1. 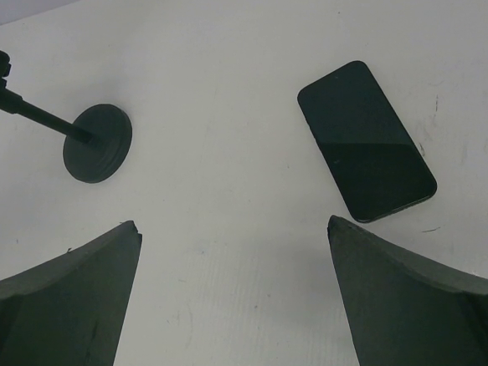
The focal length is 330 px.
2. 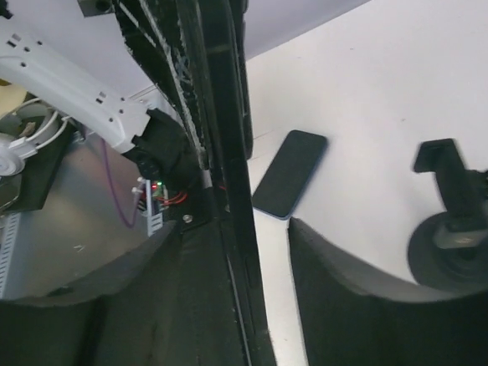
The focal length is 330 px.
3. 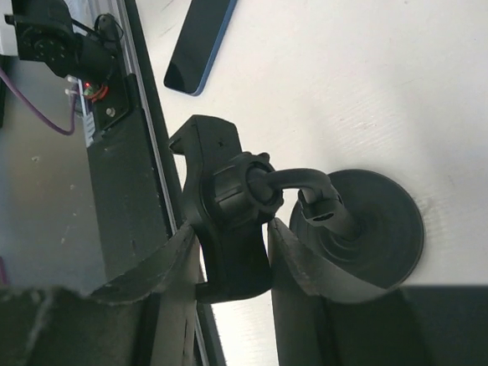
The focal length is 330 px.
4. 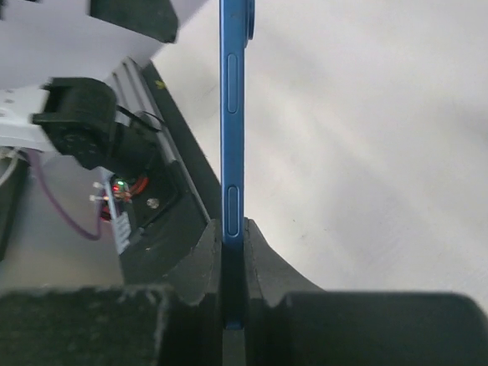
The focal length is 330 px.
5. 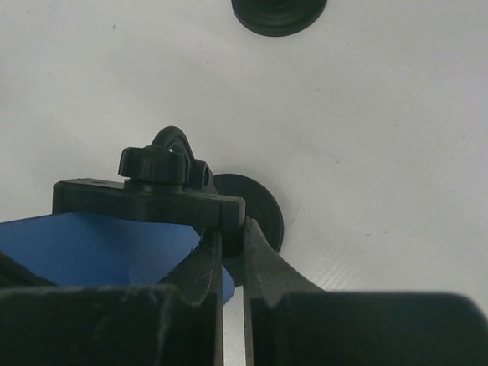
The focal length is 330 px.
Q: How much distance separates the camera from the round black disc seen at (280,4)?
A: The distance between the lens and the round black disc seen at (280,4) is 0.362 meters.
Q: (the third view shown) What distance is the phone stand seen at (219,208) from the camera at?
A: The estimated depth of the phone stand seen at (219,208) from the camera is 0.118 meters.
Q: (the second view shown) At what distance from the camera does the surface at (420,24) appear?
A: The depth at the surface at (420,24) is 0.558 meters.
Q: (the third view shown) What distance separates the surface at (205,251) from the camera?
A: The surface at (205,251) is at a depth of 0.121 meters.
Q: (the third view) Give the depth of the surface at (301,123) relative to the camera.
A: From the look of it, the surface at (301,123) is 0.342 meters from the camera.
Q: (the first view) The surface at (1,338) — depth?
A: The surface at (1,338) lies at roughly 0.061 meters from the camera.
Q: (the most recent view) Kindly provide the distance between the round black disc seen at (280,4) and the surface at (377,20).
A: Between the round black disc seen at (280,4) and the surface at (377,20), the distance is 0.109 meters.
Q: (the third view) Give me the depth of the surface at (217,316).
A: The surface at (217,316) lies at roughly 0.358 meters from the camera.
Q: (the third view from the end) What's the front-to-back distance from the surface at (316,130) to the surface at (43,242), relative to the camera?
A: Taking the surface at (316,130) as the reference, the surface at (43,242) is farther away by 0.222 meters.
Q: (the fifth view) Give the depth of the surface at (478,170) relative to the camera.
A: The range from the camera to the surface at (478,170) is 0.317 meters.
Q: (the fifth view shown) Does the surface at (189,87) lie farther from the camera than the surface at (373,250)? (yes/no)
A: Yes.
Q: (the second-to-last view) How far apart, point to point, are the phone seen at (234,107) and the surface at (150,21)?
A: The 3D distance between the phone seen at (234,107) and the surface at (150,21) comes to 0.117 meters.
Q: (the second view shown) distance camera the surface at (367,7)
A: In camera coordinates, the surface at (367,7) has a depth of 0.630 meters.
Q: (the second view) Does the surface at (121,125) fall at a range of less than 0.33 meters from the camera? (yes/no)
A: No.
